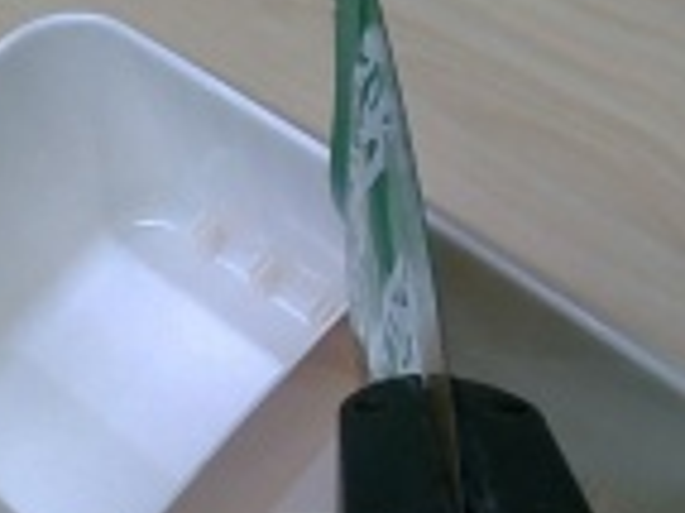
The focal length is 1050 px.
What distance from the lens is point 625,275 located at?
1.132ft

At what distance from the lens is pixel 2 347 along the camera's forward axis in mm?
340

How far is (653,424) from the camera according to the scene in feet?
0.810

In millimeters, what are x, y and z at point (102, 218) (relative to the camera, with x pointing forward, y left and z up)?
(352, 81, 12)

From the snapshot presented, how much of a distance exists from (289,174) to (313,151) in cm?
2.3

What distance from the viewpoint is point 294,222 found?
0.314 metres

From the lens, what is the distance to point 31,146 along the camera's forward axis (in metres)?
0.312

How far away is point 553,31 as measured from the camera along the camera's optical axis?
0.394 meters

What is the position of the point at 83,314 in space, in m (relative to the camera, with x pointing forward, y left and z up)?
(0.348, 0.087, -0.020)

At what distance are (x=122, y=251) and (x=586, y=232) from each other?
0.157 metres

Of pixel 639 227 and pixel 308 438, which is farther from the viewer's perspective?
pixel 639 227

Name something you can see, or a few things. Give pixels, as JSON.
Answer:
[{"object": "packet", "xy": [380, 170]}]

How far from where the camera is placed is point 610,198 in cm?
35.9

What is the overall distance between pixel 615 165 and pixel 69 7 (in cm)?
21.7

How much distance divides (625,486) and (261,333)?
0.125 m

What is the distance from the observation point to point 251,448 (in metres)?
0.271
